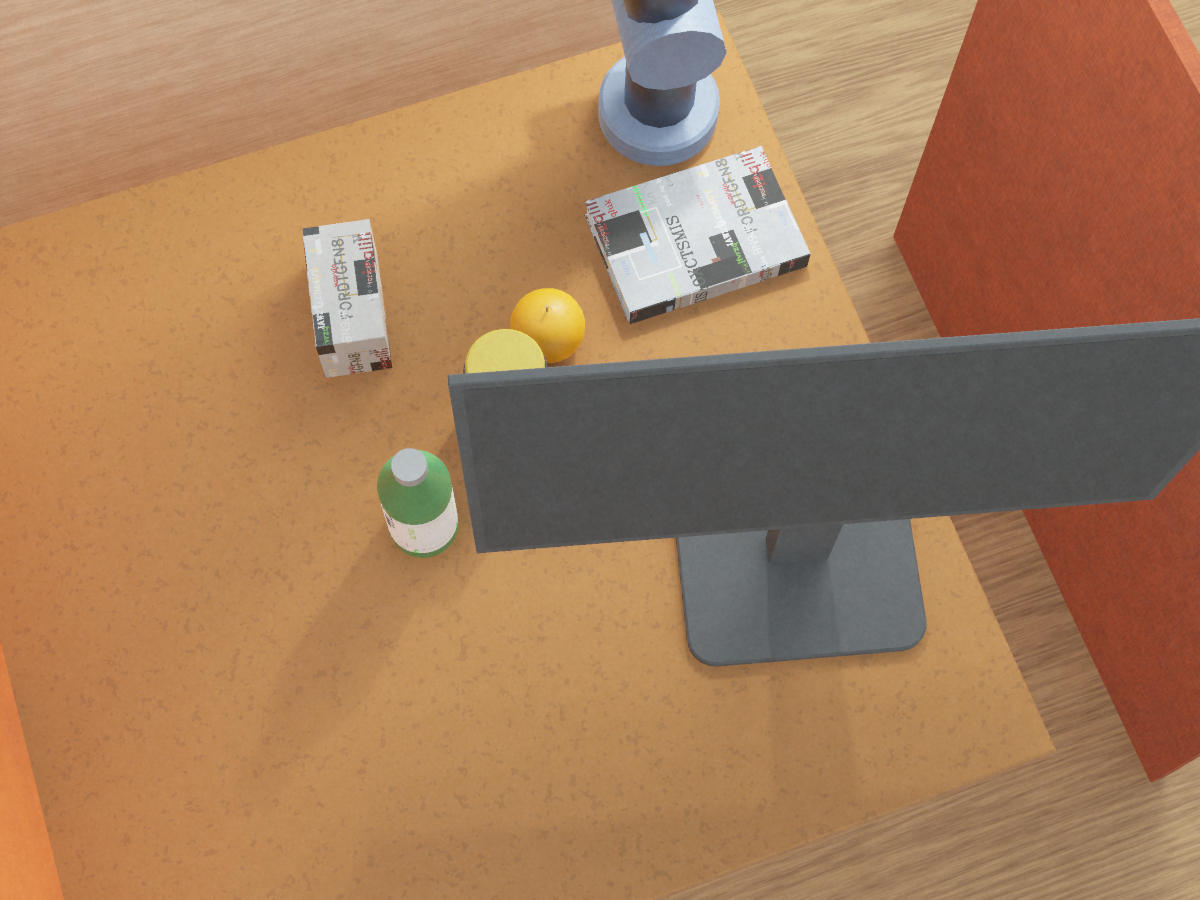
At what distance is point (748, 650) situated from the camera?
158.9cm

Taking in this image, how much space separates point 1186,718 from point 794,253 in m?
0.83

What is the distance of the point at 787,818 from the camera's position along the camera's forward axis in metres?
1.54

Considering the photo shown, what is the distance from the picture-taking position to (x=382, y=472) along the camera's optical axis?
153.2 cm

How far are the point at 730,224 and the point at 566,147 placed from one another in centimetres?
19.3

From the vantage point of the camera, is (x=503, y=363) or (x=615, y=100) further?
(x=615, y=100)

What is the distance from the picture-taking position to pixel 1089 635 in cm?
233.4

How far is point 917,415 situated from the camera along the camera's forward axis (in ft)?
4.17

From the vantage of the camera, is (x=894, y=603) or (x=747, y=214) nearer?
(x=894, y=603)

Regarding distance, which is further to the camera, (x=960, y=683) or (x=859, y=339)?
(x=859, y=339)

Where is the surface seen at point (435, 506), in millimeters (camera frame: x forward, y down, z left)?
(1523, 49, 143)

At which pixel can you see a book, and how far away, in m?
(696, 234), 1.722 m

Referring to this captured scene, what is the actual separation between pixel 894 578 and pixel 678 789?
0.28 m

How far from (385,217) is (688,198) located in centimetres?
30.3

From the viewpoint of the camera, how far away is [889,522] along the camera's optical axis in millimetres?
1635

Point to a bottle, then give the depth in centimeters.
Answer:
[418, 503], 151.3 centimeters

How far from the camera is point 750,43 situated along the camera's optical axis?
269.4cm

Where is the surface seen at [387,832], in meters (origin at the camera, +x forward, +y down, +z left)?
(1.536, 0.335, 0.186)

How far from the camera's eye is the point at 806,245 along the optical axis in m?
1.72
